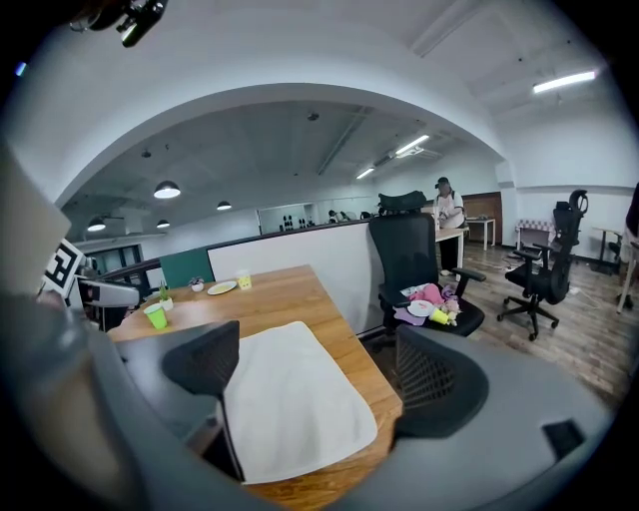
Prompt: Kindly provide the distance between the spot at pixel (285, 372) and the spot at pixel (302, 149). (Unit: cm) No need to be exact. Format: JSON
Response: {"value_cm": 496}

Prompt: Kindly provide the distance between the spot at pixel (223, 216) and the spot at pixel (269, 151). (Unit: cm) No need to be exact. Format: JSON
Response: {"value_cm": 290}

Prompt: Kindly provide the distance between the spot at pixel (392, 175) and the spot at pixel (359, 309). (Unit: cm) No need to be exact. Format: JSON
Response: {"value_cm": 574}

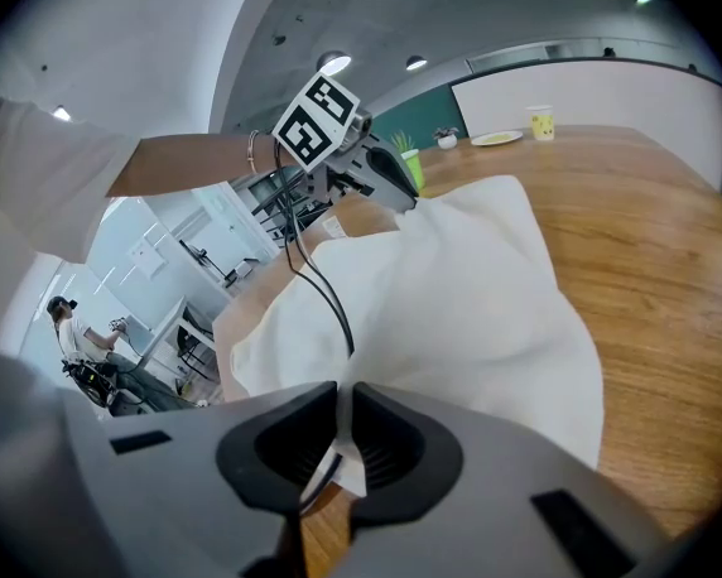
Prompt: Kindly provide the distance between the spot at pixel (361, 217) and the spot at pixel (355, 258). (Unit: cm) No need to be exact. Format: JSON
Response: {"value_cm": 18}

Prompt: Kindly provide the distance between the spot at pixel (217, 194) and the spot at pixel (508, 385). (Unit: cm) No need to be exact. Format: JSON
Response: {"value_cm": 343}

Prompt: Kindly provide the distance between the spot at pixel (327, 342) and the spot at pixel (248, 138). (Unit: cm) No need to be exact. Format: JSON
Response: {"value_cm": 27}

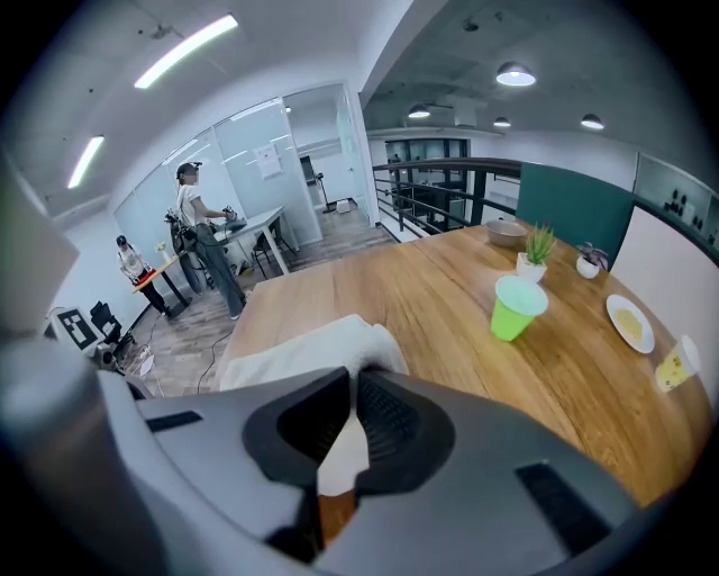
Prompt: Kindly provide the distance between the towel located at (302, 353) and the spot at pixel (334, 154). (Unit: cm) No need to be exact. Format: JSON
Response: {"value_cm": 506}

Prompt: Kindly provide the distance between the spot at pixel (396, 143) and the spot at pixel (299, 200). (Unit: cm) No need to be exact. Format: JSON
Response: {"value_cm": 393}

Prompt: Kindly provide the distance between the spot at pixel (390, 231) and the spot at pixel (248, 275). (Unit: cm) No need to be exact. Format: JSON
Response: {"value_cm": 230}

